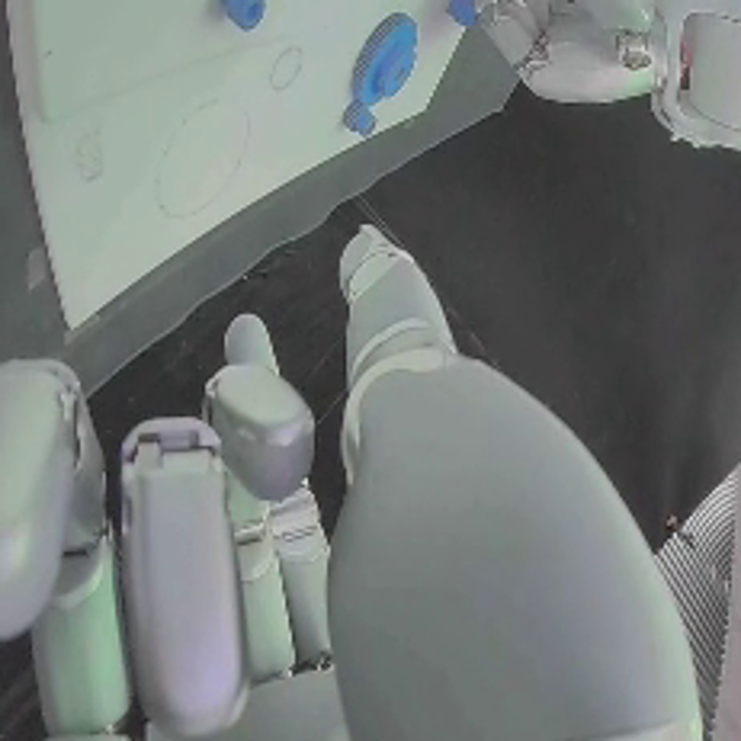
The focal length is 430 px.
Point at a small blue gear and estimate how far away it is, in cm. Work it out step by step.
Position in the image: (386, 59)
Edge pixels: (365, 102), (408, 16)
Size in pixels = √((408 − 365)² + (102 − 16)²) = 96 px
True size ≈ 5.9 cm
Distance = focal length × true size / size in pixels = 430 × 5.9 / 96 = 26.4 cm
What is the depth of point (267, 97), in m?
0.216
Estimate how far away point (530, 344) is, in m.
1.026
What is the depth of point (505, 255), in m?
0.981
